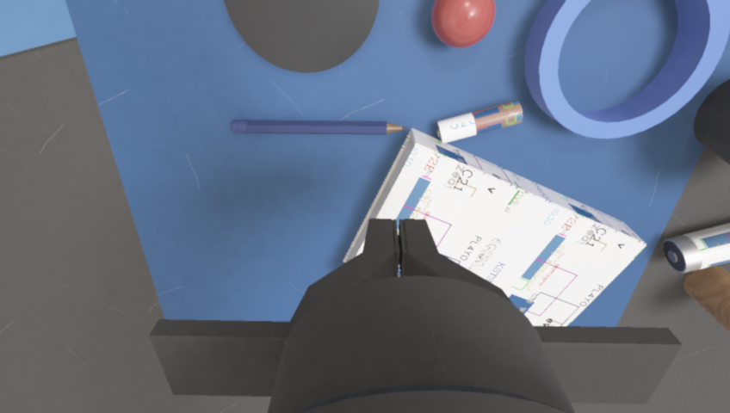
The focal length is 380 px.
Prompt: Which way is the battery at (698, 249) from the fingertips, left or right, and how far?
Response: Right: 21.9cm

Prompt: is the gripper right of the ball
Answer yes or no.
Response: No

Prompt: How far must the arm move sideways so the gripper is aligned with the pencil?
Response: Left: 4.7cm

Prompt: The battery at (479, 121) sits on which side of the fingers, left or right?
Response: Right

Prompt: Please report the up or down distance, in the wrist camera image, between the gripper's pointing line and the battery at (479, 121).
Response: Up: 1.0cm

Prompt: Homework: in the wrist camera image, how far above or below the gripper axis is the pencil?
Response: Up: 0.4cm

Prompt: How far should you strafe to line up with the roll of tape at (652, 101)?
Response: Right: 15.4cm

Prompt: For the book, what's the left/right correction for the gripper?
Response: Right: 7.9cm

